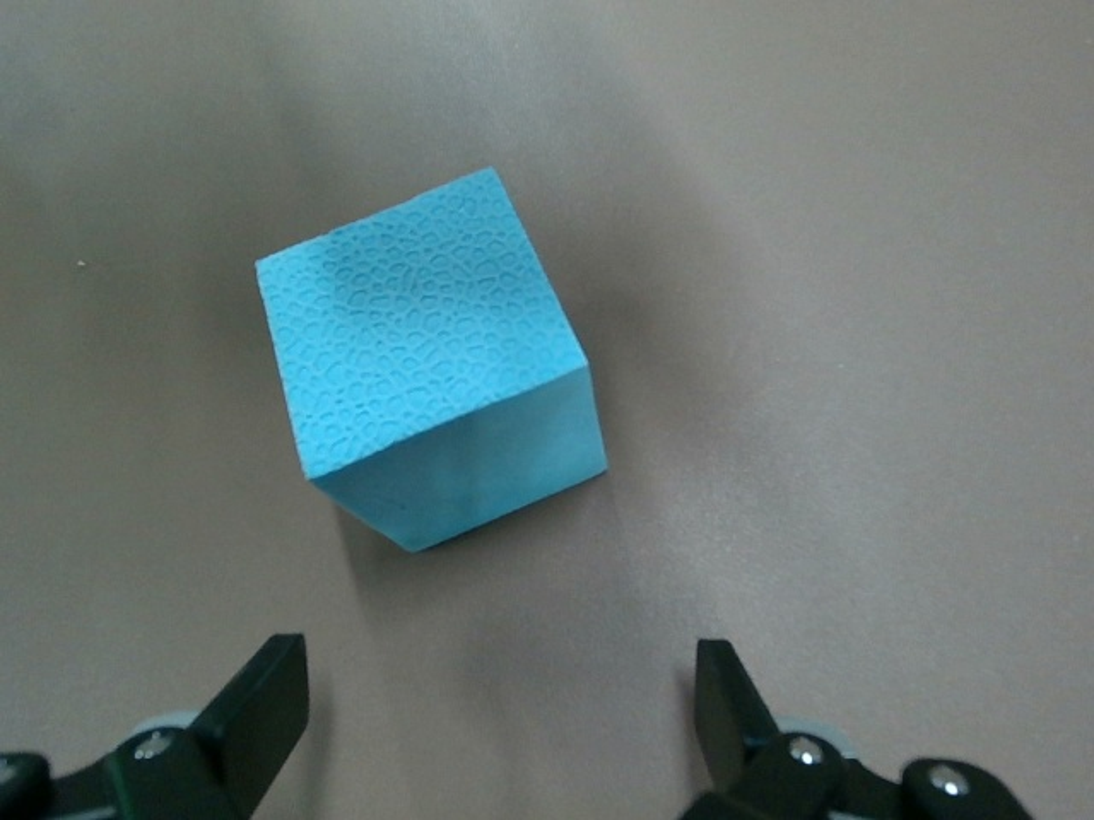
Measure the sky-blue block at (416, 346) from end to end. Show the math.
Actual size: about 8.3 cm
Endpoints: (365, 219), (487, 519)
Size in the image = sqrt((487 - 365)^2 + (519 - 219)^2) = 324 px
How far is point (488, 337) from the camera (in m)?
0.138
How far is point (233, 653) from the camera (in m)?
0.180
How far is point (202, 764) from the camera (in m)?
0.101
